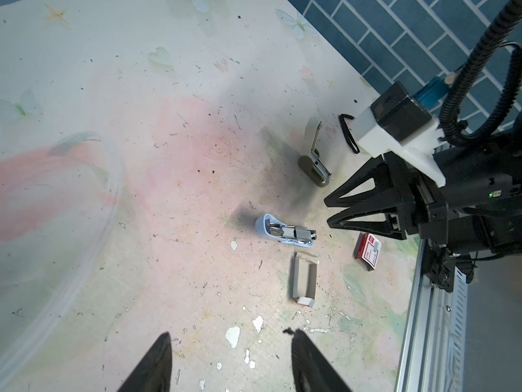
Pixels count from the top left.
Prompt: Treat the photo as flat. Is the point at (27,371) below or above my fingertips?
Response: below

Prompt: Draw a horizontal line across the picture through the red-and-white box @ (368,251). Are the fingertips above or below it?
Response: below

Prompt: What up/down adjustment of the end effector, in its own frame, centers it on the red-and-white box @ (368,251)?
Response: 123 millimetres down

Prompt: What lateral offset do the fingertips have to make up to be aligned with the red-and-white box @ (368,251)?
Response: 228 millimetres to the right

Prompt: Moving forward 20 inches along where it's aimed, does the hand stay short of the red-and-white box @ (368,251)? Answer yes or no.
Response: no

